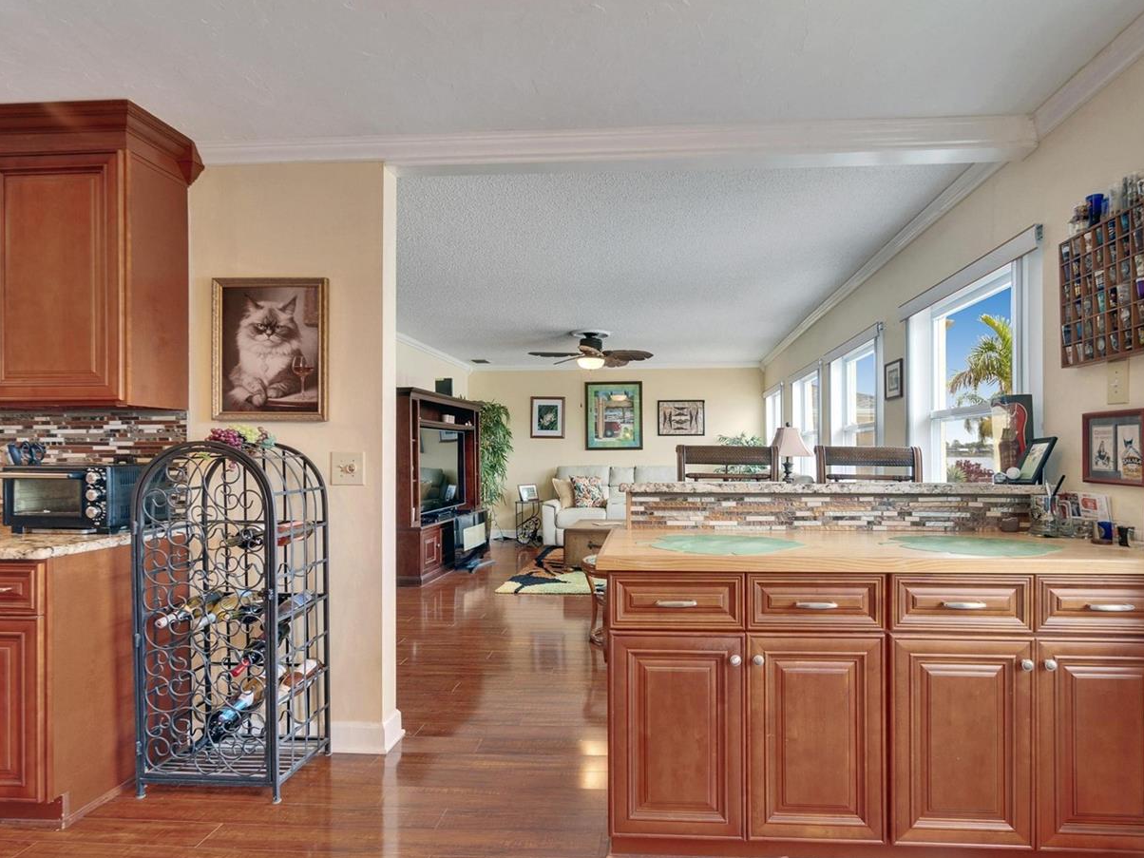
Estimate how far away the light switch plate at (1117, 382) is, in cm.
207.2
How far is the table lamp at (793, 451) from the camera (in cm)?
404.3
